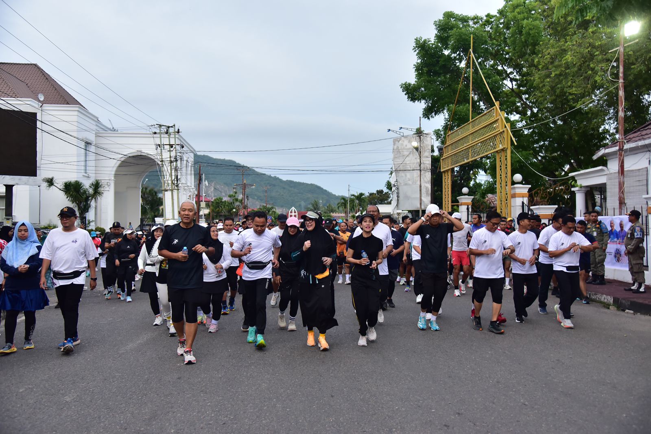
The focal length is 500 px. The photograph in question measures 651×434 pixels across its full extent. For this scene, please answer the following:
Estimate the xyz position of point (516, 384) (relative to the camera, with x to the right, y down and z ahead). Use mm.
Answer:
(1855, 1629, 4840)

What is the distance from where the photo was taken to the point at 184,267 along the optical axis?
229 inches

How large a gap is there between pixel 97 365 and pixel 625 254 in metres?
12.0

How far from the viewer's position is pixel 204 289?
23.8ft

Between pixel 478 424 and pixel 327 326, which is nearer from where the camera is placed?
pixel 478 424

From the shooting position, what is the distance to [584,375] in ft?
16.8

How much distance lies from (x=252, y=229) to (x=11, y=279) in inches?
123

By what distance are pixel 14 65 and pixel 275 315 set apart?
164ft

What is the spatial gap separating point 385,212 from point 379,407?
5707cm

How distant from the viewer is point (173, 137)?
40438mm

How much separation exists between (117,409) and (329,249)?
321cm

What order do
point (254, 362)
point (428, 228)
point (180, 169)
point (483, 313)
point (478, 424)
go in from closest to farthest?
point (478, 424), point (254, 362), point (428, 228), point (483, 313), point (180, 169)

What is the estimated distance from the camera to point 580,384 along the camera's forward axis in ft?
15.8

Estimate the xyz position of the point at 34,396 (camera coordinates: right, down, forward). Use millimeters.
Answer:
(-2737, 1685, 4676)

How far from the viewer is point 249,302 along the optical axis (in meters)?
6.84

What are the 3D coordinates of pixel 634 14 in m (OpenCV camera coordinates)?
(3.42, -2.24, 5.50)

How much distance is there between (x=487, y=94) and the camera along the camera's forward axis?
30.0m

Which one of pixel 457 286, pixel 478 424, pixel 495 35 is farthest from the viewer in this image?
pixel 495 35

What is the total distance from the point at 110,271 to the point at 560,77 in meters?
20.4

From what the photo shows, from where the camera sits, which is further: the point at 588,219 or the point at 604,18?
the point at 588,219

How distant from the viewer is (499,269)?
290 inches

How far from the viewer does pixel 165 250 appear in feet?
18.8
